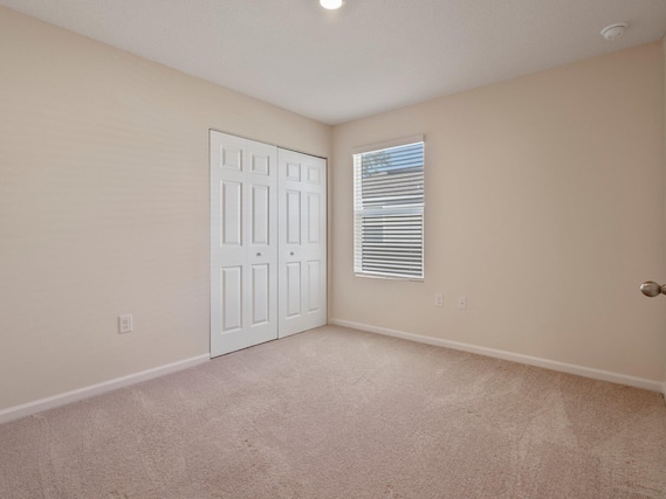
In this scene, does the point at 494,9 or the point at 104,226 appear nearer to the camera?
the point at 494,9

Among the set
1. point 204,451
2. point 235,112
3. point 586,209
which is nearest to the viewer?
point 204,451

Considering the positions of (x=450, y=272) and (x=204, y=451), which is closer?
(x=204, y=451)

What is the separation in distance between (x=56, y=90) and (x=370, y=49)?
2.16 meters

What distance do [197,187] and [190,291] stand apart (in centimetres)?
92

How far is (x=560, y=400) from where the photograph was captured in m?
2.30

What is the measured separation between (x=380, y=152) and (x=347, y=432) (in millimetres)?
2966

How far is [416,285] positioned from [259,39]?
8.62ft

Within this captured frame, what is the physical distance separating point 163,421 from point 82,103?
2204mm

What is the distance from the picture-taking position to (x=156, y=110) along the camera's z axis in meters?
2.90

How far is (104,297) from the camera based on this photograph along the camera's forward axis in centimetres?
263

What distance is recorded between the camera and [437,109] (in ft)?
11.5

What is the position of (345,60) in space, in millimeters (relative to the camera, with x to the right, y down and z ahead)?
(108, -1500, 2775)

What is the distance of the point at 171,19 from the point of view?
2.31 m

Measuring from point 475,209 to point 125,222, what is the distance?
2.97 m

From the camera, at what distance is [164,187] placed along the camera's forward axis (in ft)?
9.67

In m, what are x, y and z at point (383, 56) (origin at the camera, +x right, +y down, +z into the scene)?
(0.39, -1.49, 2.70)

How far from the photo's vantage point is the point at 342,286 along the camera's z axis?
4366 mm

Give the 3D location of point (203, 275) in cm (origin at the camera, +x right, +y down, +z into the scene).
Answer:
(-116, 23, 321)

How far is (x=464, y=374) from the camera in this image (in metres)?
2.77

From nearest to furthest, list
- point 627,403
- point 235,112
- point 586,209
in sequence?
point 627,403, point 586,209, point 235,112

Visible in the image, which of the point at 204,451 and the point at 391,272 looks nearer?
the point at 204,451

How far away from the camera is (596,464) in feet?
5.39
